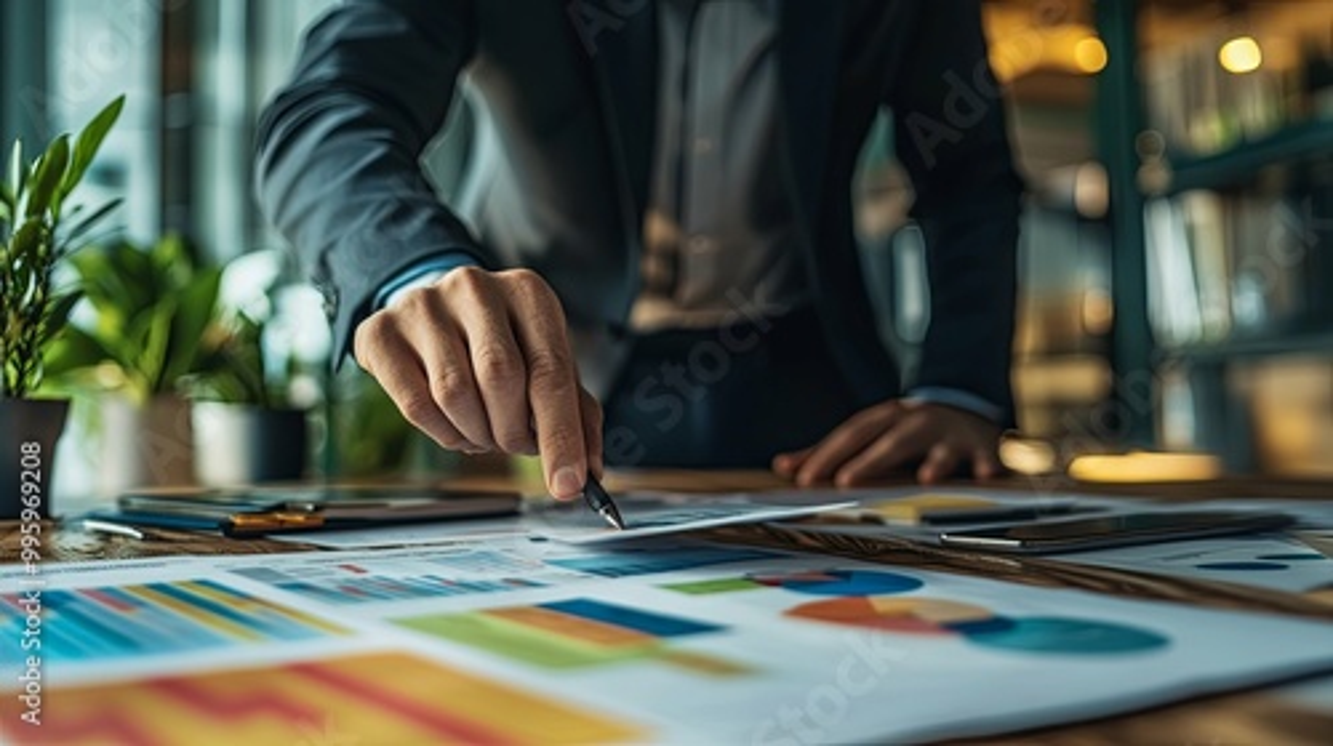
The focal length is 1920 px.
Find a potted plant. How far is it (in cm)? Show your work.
Position in the image: (142, 355)
Edge pixels: (139, 486), (145, 246)
Size in pixels = √((145 − 139)² + (486 − 246)²) = 240 px
True size ≈ 23.0 cm
Depth = focal length × true size ÷ size in pixels = 1920 × 23.0 ÷ 240 = 184.0 cm
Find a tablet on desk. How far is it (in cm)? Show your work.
Position in the image: (310, 510)
Edge pixels: (107, 515), (518, 504)
Size in pixels = √((518 − 107)² + (515 − 504)²) = 411 px
True size ≈ 22.0 cm
Depth = focal length × true size ÷ size in pixels = 1920 × 22.0 ÷ 411 = 102.8 cm
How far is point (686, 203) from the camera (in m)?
1.61
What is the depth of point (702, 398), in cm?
161.3
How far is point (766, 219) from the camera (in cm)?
162.2
